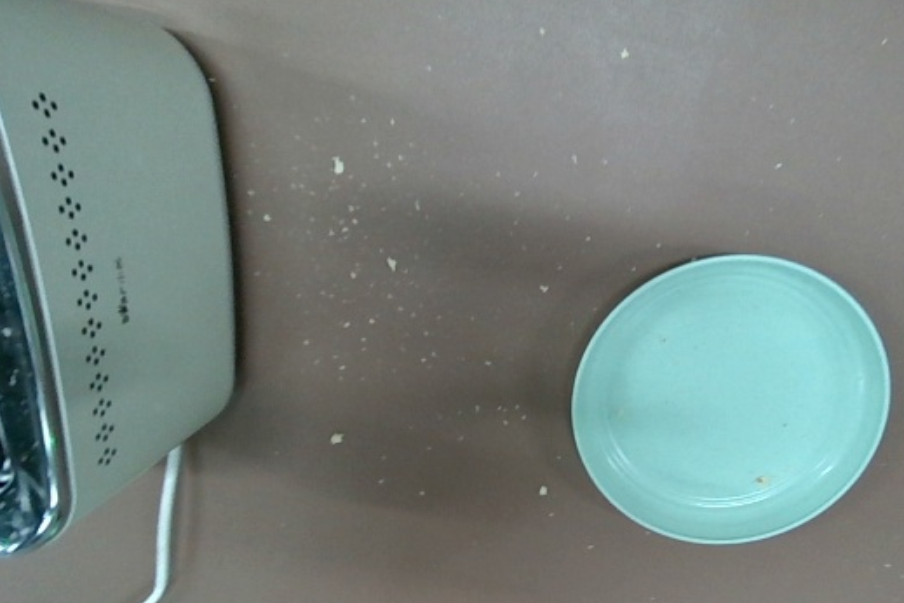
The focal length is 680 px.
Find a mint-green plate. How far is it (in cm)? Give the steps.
Pixel: (732, 398)
Opposite edges: (579, 450), (883, 348)
Size in pixels = √((883 - 579)² + (450 - 348)²) = 321 px
True size ≈ 19.9 cm
Depth = focal length × true size / size in pixels = 680 × 19.9 / 321 = 42.2 cm
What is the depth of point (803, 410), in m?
0.445
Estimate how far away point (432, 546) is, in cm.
51.1
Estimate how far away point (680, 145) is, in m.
0.393
